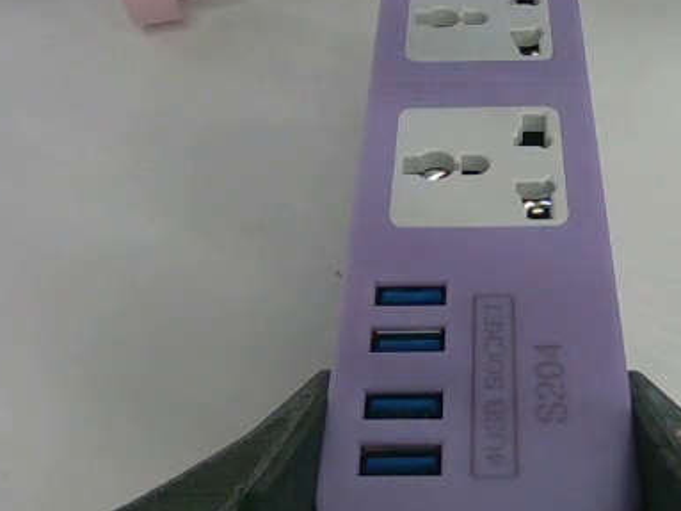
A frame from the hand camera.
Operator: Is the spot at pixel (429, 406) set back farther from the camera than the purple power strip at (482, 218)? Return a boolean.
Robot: false
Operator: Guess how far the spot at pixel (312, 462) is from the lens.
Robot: The spot at pixel (312, 462) sits 11.2cm from the camera.
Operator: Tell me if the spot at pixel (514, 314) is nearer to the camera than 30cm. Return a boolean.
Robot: true
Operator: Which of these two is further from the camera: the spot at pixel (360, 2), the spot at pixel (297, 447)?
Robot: Looking at the spot at pixel (360, 2) and the spot at pixel (297, 447), the one further back is the spot at pixel (360, 2).
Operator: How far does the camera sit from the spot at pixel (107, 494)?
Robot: Looking through the camera, the spot at pixel (107, 494) is about 20.9cm away.
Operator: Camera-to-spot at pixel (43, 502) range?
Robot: The z-distance from the camera to the spot at pixel (43, 502) is 21.0cm.
